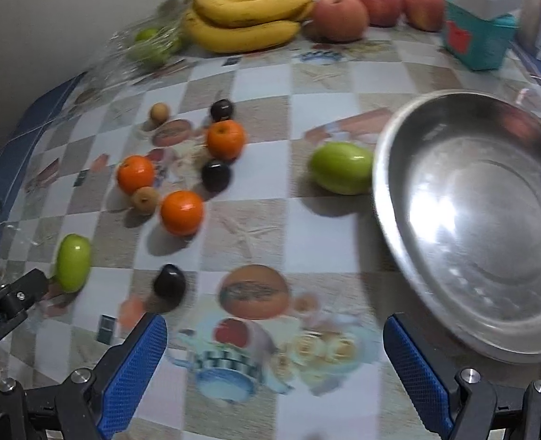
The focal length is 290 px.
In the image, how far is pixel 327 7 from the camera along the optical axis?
283 millimetres

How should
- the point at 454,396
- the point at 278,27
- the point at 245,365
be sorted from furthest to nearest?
the point at 278,27, the point at 245,365, the point at 454,396

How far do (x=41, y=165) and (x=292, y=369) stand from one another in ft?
1.528

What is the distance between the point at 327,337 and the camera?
0.578 ft

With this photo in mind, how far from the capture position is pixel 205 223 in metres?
0.236

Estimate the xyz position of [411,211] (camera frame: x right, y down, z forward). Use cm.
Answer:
(10.5, -0.7, 19.9)

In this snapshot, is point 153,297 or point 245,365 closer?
point 245,365

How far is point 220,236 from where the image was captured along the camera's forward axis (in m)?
0.227

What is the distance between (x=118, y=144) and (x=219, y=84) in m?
0.145

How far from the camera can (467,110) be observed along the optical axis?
21.0cm

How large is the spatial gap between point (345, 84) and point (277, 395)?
0.959 ft

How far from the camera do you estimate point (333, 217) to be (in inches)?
8.46

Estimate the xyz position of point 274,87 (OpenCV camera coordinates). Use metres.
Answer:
(0.004, -0.144, 0.293)

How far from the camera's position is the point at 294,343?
179 millimetres

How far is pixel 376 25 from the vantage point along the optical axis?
329 millimetres

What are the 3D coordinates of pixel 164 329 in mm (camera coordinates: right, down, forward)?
(-44, 44, 106)

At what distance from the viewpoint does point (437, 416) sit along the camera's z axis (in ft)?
0.187

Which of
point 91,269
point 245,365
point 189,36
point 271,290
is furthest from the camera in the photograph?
point 189,36

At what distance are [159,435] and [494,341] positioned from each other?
0.243 metres

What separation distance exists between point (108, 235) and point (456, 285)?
0.306 meters

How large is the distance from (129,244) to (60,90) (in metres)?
0.559

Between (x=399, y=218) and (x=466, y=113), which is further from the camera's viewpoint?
(x=466, y=113)

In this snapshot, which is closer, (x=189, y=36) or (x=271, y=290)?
(x=271, y=290)
